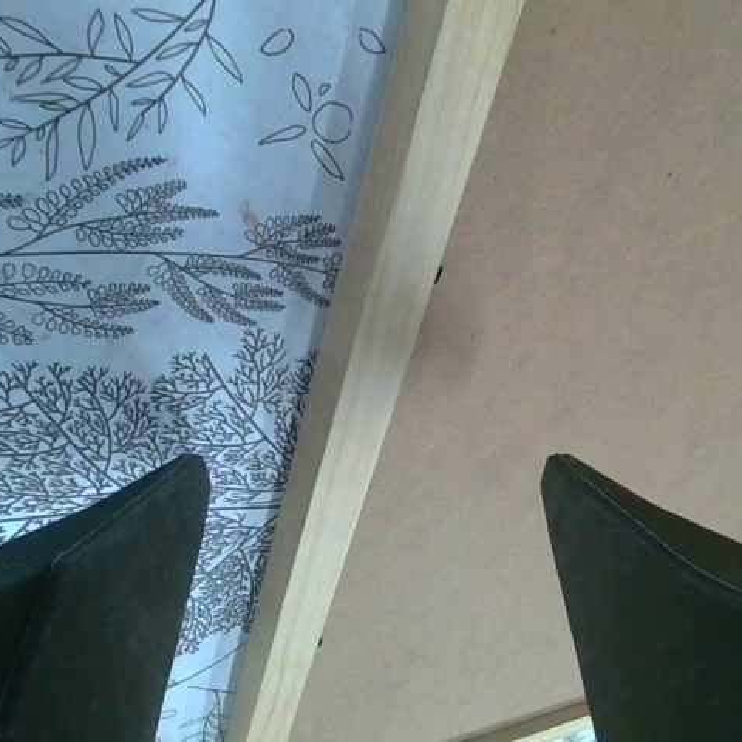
Is the leaf-print cloth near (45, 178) less than 4.3 cm from the gripper's fingertips?
A) No
B) Yes

A

Please find the distance between the brown backing board near (710, 325) and the gripper's fingertips.
A) 22.2 cm
B) 6.5 cm
C) 12.0 cm

C

